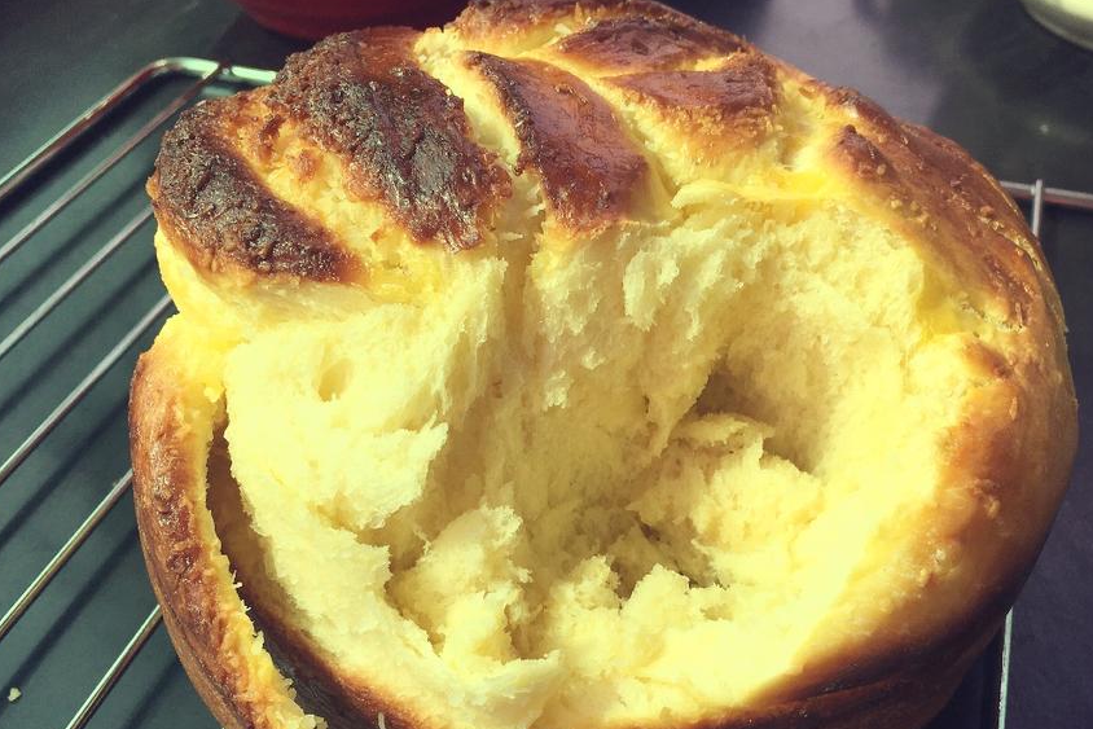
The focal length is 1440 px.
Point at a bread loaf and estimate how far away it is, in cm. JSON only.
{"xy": [587, 434], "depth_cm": 29.8}
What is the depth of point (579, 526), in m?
0.305
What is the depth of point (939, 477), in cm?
26.4
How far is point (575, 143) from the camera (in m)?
0.281
